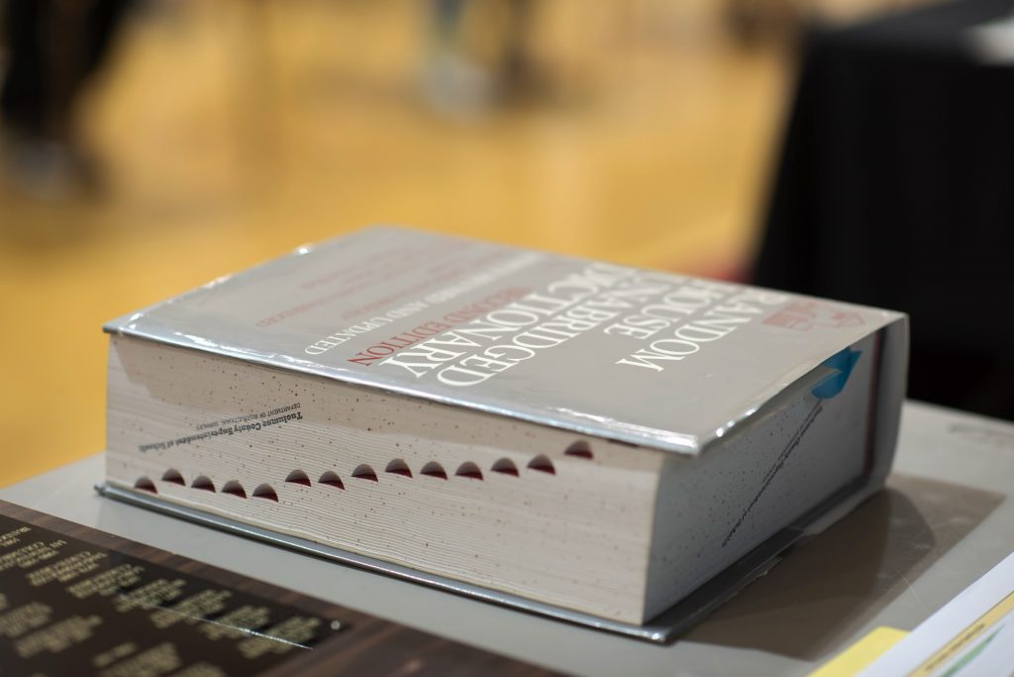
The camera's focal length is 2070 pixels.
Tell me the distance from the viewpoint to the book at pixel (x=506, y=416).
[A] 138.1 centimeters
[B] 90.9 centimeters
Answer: B
